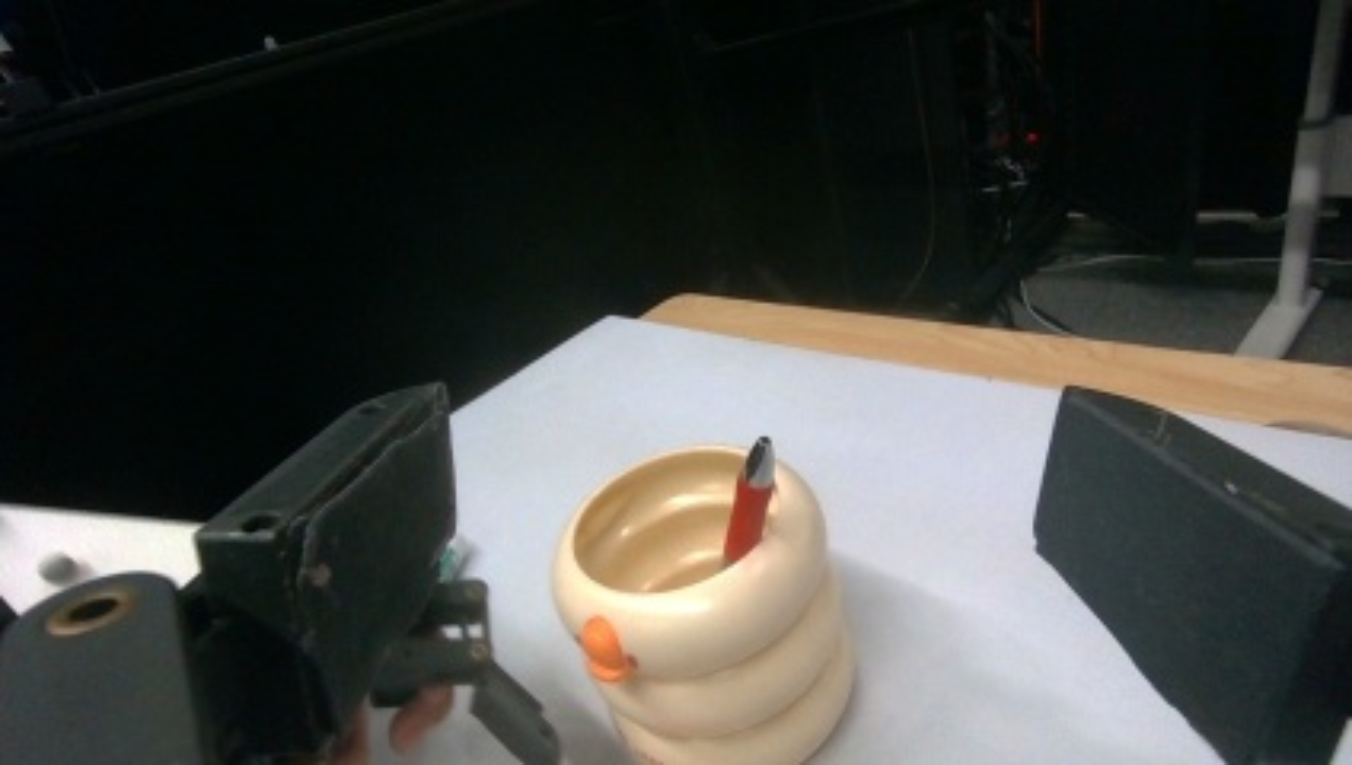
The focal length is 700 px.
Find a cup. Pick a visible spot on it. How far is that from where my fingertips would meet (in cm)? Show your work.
Where the fingertips would meet: at (730, 422), depth ≈ 11.2 cm
Cup: at (712, 639), depth ≈ 21.6 cm
Ahead = object depth − fingertip depth = 21.6 − 11.2 = 10.4 cm
Right of the fingertips ≈ 0.3 cm
Down from the fingertips ≈ 7.4 cm
Straight-line distance = √(ahead² + right² + down²) = √(10.4² + 0.3² + 7.4²) = 12.8 cm
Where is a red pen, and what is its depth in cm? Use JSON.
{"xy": [757, 470], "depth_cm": 20.7}
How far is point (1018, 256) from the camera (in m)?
1.815
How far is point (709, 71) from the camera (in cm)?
147.5
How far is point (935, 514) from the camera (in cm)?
35.3
